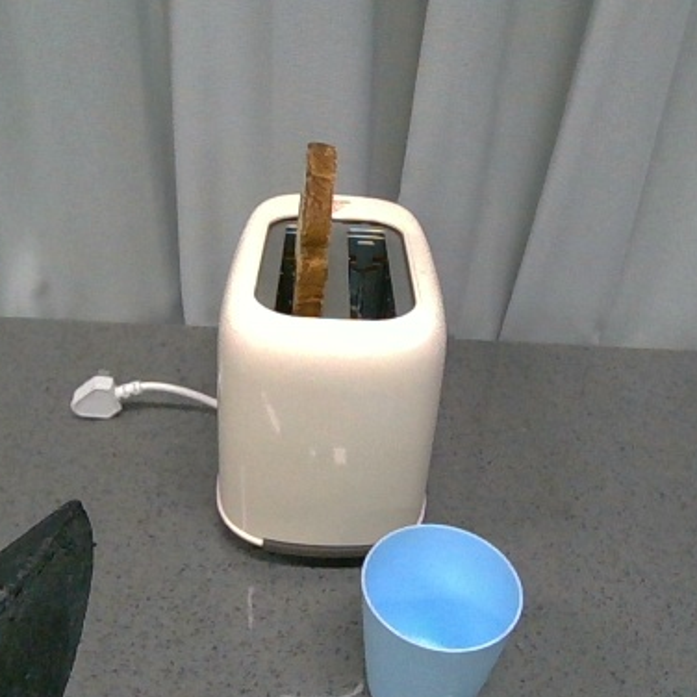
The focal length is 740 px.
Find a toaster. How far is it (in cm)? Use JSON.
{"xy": [325, 397], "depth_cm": 39.1}
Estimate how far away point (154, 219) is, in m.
0.65
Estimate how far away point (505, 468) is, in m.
0.56
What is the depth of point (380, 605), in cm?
38.0
